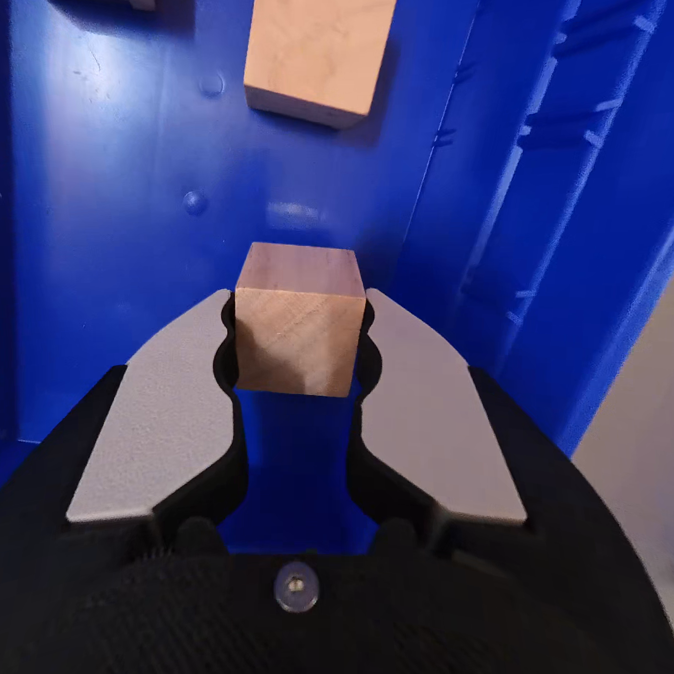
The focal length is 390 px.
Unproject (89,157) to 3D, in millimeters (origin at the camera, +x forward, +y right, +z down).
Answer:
(136, -97, -70)

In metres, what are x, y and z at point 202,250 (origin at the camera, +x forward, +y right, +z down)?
(0.159, -0.059, -0.038)

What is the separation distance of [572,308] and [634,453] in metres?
0.26

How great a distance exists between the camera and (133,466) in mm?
67

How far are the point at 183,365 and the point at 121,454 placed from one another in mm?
26

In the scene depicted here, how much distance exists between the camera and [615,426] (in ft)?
0.92

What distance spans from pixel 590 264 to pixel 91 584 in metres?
0.11

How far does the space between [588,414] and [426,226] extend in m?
0.09

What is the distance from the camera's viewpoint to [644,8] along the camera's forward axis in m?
0.09

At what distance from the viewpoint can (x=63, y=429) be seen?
72 millimetres

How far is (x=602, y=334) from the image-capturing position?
0.09 m

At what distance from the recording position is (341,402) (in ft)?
0.68

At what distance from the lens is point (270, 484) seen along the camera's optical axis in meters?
0.21

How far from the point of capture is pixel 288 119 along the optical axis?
0.476 feet

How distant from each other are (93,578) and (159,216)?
0.13 m

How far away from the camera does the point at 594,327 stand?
0.09 meters

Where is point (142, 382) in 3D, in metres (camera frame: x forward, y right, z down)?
(0.084, -0.045, 0.010)

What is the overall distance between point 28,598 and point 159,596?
0.02 meters
